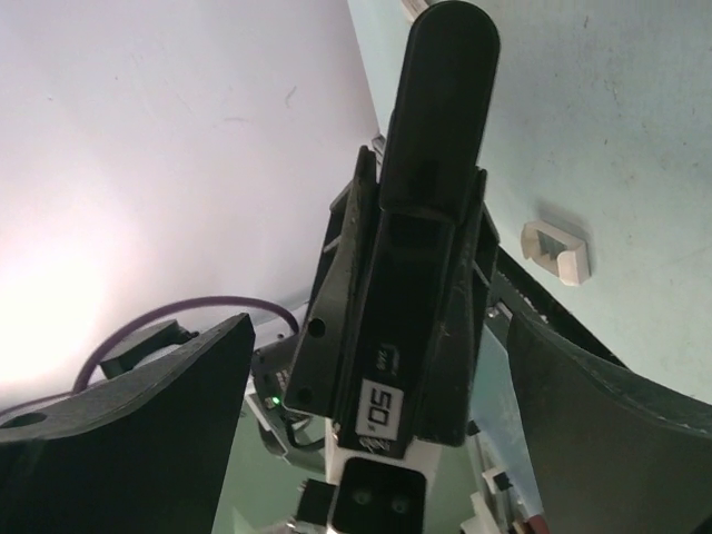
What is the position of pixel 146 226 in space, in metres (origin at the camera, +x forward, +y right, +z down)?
(0.847, -0.360, -0.070)

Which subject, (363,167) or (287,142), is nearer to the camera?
(363,167)

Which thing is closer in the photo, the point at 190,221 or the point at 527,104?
the point at 527,104

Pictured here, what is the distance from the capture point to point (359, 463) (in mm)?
230

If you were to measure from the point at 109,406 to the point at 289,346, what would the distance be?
23.3 cm

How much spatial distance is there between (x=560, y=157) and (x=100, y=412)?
0.303 meters

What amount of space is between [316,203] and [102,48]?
402 mm

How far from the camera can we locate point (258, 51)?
74.8cm

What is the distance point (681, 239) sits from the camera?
8.98 inches

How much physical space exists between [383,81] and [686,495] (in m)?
0.658

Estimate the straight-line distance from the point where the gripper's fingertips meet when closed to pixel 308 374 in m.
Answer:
0.073

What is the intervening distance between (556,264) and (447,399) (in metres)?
0.194

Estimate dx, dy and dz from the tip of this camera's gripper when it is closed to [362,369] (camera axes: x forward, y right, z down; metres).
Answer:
(0.002, -0.005, 0.016)

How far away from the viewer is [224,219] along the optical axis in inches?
34.55

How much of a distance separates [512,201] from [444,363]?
24.2cm

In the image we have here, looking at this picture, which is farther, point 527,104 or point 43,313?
point 43,313

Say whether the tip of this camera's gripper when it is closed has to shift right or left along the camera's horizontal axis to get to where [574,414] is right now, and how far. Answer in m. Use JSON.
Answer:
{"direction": "right", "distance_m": 0.037}

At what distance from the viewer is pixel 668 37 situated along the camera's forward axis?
0.633 ft

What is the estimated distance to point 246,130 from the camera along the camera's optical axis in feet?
2.646

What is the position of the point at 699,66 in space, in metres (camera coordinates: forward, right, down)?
(0.184, 0.139, -0.081)

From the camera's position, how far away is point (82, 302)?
2.918 feet

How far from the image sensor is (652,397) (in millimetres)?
79

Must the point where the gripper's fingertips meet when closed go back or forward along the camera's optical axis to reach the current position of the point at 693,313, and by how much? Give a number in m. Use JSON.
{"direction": "forward", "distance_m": 0.090}

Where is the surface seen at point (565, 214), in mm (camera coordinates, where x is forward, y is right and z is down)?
(327, 147, -37)

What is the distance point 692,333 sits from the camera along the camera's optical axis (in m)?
0.244

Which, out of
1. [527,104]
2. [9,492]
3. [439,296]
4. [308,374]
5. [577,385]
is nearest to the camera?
[9,492]

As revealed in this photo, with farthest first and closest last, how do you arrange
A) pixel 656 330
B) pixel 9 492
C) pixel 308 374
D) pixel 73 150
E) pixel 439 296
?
pixel 73 150 > pixel 656 330 > pixel 308 374 > pixel 439 296 > pixel 9 492
